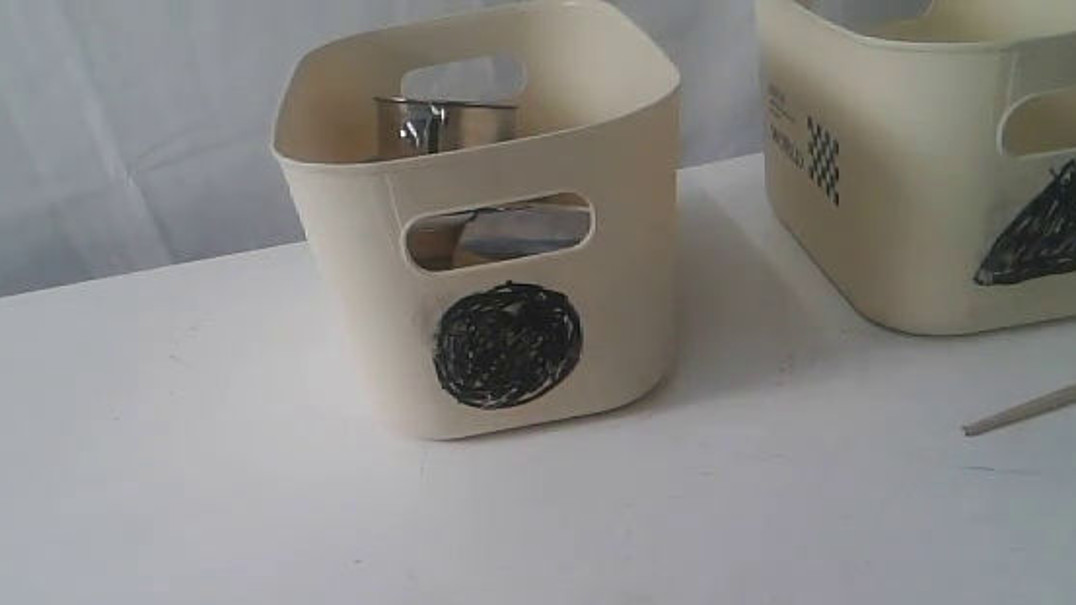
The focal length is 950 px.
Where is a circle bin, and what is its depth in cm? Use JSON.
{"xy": [631, 232], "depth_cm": 44.1}
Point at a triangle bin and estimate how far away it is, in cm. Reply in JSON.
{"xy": [901, 197], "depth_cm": 47.1}
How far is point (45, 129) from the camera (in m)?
0.74
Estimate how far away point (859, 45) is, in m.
0.46
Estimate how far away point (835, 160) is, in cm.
52.0
